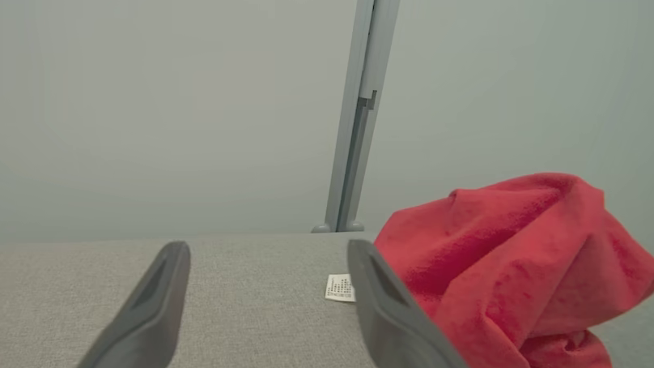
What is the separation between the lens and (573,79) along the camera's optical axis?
87.3cm

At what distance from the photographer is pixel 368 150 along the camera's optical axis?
79.3 centimetres

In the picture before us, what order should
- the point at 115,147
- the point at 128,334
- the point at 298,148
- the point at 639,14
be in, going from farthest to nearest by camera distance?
1. the point at 639,14
2. the point at 298,148
3. the point at 115,147
4. the point at 128,334

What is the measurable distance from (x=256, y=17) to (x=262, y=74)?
84 millimetres

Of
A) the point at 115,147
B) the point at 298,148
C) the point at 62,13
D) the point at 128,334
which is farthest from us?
the point at 298,148

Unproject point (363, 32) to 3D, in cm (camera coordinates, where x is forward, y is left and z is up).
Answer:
(70.8, -5.9, 25.5)

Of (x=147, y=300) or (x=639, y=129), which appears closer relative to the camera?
(x=147, y=300)

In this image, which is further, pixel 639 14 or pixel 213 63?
pixel 639 14

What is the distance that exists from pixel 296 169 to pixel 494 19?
0.44m

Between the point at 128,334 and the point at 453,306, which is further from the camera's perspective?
the point at 453,306

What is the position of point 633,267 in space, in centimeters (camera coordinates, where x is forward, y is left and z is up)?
(25.2, -18.3, -5.1)

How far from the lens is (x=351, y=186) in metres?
0.81

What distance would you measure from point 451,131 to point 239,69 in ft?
1.42

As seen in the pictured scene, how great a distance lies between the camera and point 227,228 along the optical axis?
72.7cm

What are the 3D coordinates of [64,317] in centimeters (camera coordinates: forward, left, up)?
(26.8, 19.8, -10.0)

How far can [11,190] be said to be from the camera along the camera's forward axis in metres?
0.57

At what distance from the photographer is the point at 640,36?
88.4cm

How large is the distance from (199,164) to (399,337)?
0.64m

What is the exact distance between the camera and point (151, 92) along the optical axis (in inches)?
23.88

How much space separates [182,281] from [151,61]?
593 mm

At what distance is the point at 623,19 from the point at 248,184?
79.8cm

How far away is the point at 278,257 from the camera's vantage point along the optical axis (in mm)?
408

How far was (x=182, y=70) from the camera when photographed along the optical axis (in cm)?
61.4
